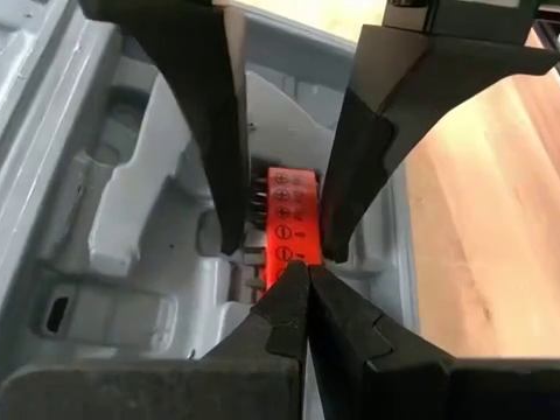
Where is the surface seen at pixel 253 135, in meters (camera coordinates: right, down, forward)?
(-0.010, -0.027, 0.137)

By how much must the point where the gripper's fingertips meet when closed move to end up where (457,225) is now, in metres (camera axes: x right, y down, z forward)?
(0.065, -0.014, 0.046)

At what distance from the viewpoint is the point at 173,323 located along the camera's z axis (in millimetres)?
105

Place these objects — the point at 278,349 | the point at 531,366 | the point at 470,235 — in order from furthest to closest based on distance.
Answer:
the point at 470,235
the point at 278,349
the point at 531,366

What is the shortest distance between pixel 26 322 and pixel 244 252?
0.059m

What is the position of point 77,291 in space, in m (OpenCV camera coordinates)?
(-0.053, 0.021, 0.097)

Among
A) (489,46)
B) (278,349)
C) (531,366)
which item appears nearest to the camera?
(531,366)

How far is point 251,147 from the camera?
135 mm

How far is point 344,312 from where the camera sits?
0.075 meters

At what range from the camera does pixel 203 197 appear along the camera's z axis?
0.123m

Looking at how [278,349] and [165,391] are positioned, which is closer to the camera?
[165,391]

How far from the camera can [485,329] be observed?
5.54 inches

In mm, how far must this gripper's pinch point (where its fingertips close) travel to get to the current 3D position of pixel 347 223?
20

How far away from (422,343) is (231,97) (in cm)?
6.9

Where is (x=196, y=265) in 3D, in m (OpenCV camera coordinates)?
(-0.025, 0.017, 0.113)

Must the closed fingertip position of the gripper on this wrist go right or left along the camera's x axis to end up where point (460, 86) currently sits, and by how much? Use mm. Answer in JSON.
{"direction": "right", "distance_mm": 34}

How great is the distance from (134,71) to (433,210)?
0.409 feet

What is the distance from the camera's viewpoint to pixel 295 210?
11.5 centimetres

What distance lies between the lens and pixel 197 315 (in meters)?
0.107

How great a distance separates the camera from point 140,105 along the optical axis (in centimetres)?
13.0

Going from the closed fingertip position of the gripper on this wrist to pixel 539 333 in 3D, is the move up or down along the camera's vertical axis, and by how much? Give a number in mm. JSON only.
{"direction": "down", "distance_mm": 28}

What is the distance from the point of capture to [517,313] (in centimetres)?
14.8

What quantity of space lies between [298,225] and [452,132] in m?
0.107

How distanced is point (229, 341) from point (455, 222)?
0.124 m

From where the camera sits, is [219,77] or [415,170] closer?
[219,77]

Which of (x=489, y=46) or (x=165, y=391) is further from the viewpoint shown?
(x=489, y=46)

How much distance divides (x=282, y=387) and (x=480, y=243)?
0.476 ft
